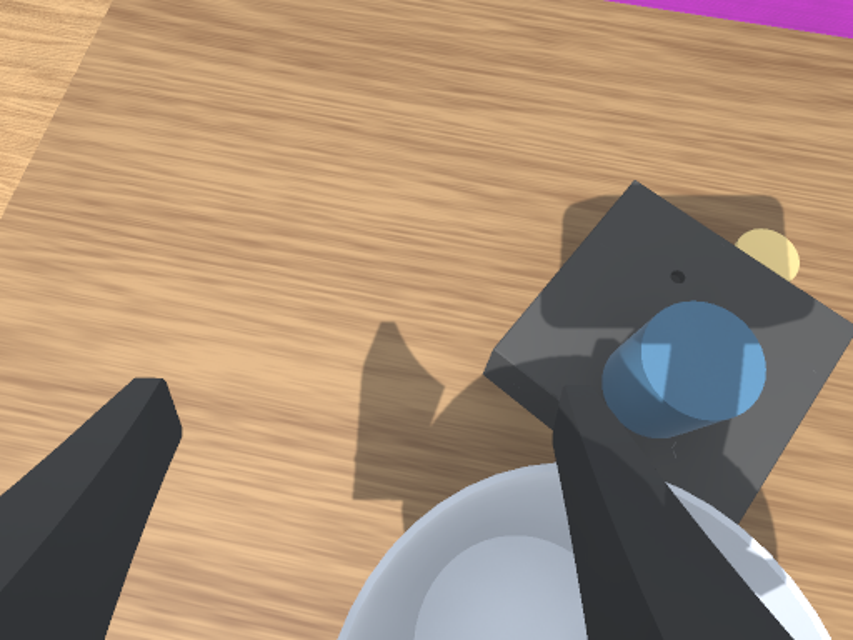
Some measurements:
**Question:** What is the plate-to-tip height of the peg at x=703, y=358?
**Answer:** about 2.9 centimeters

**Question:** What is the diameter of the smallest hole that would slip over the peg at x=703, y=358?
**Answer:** about 2.7 centimeters

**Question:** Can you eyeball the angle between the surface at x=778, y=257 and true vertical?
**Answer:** about 90 degrees

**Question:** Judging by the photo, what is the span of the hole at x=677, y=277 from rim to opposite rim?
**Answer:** about 0.4 centimeters

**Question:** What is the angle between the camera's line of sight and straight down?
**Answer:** about 19 degrees

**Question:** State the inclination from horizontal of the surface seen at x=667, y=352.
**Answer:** about 0 degrees

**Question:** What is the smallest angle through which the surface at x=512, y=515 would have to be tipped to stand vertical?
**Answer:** about 19 degrees

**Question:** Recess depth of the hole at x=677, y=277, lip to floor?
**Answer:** about 0.3 centimeters

